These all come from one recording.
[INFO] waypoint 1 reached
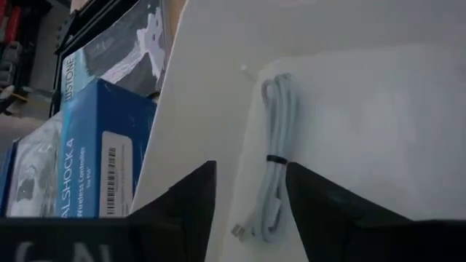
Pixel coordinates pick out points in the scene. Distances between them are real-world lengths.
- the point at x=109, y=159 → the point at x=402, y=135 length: 19.1 cm
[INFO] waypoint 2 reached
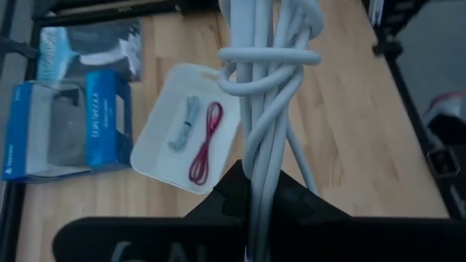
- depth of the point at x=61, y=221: 40.2 cm
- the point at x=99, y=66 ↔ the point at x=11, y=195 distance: 28.1 cm
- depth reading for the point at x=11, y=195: 40.8 cm
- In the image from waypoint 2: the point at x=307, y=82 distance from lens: 47.5 cm
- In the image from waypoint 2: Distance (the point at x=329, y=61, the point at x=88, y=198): 53.1 cm
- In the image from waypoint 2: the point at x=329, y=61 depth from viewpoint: 48.9 cm
